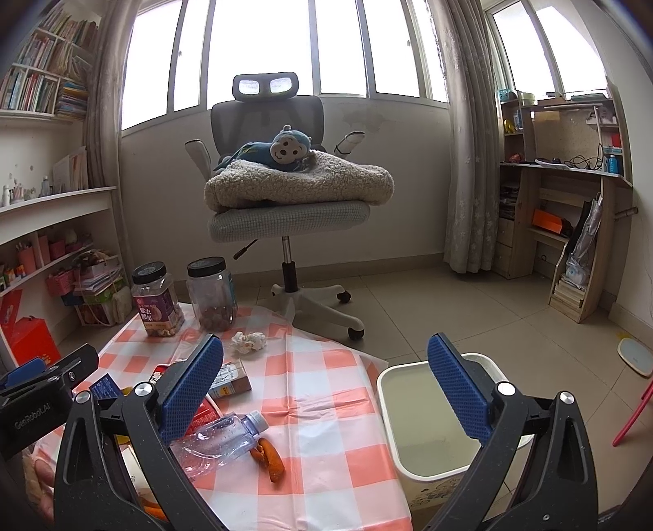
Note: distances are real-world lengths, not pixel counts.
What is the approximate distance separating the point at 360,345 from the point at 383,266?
728 millimetres

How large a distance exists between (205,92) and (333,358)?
149.0 centimetres

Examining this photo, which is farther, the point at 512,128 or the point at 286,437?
the point at 512,128

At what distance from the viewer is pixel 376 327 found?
3.213ft

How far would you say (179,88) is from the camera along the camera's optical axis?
1033mm

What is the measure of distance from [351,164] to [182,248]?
3.621 feet

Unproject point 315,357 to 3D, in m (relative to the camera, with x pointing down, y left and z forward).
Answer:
(0.167, 0.021, 0.448)

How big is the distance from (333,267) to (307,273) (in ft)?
0.51

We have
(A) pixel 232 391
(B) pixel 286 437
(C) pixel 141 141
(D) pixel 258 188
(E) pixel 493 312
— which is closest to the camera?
(B) pixel 286 437

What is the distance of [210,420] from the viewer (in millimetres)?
276

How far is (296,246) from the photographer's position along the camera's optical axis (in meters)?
1.42

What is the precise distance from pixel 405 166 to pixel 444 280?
0.71 metres

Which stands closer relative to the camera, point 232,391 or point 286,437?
point 286,437

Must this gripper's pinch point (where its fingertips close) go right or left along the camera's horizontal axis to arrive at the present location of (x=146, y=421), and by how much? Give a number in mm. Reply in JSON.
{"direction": "left", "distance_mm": 53}

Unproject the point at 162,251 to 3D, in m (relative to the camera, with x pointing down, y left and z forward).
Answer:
(-0.090, 0.974, 1.266)

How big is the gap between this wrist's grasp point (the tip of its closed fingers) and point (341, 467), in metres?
0.23

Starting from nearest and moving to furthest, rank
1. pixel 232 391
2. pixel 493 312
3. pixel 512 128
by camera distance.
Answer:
pixel 232 391 → pixel 493 312 → pixel 512 128

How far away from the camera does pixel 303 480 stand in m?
0.22

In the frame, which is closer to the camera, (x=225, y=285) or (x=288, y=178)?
(x=225, y=285)

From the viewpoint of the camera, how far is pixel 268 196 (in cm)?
62.5

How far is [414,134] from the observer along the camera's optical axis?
1.30 meters

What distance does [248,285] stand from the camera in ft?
4.70

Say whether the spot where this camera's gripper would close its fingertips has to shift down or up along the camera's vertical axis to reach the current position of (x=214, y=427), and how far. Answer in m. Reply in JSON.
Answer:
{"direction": "down", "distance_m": 0.165}

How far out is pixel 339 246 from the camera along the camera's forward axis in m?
1.45

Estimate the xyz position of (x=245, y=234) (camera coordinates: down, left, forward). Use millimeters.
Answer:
(-80, 200, 597)

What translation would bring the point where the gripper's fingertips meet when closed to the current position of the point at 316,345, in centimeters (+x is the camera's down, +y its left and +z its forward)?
(11.9, 2.0, 35.4)

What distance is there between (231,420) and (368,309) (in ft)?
3.01
